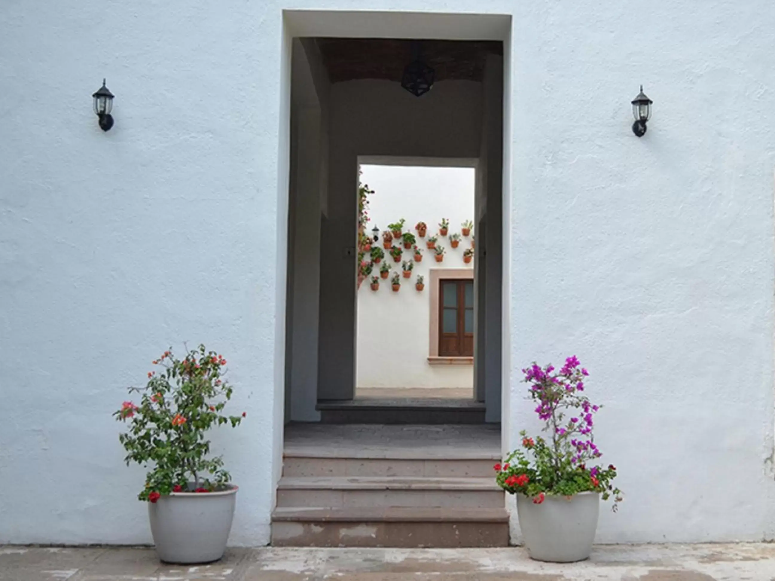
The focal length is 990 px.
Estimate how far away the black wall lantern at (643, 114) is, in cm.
581.6
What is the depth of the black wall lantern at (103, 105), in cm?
566.0
